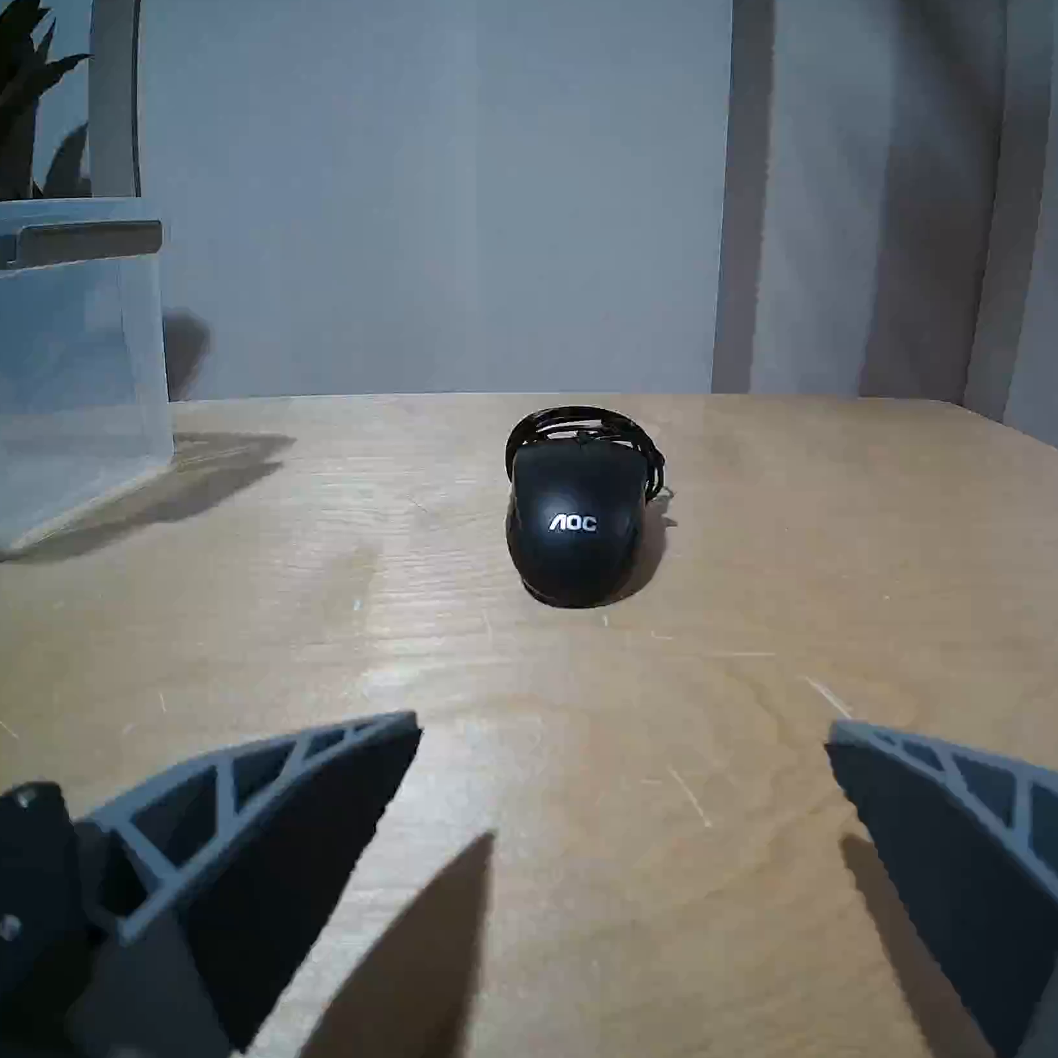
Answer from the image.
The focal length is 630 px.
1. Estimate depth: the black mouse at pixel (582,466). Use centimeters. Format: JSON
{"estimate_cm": 25.4}
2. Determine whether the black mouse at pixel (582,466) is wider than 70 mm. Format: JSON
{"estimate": false}
